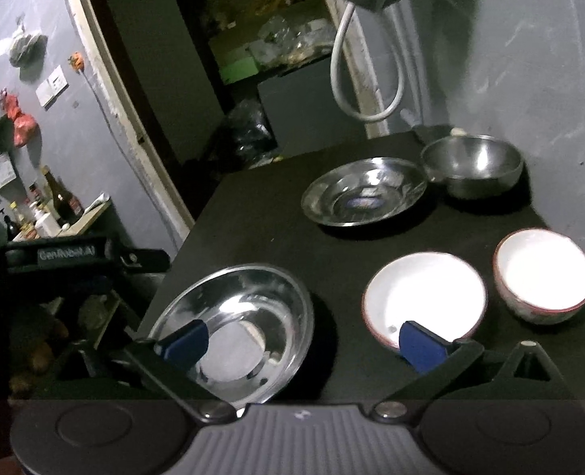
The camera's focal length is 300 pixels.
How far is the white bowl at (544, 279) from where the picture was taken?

15.7 cm

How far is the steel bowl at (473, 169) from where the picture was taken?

31.0 cm

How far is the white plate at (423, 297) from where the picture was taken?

19.8 cm

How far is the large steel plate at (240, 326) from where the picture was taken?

26.3 cm

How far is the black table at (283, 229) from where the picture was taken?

38.8 cm

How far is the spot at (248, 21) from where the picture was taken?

158.4 cm

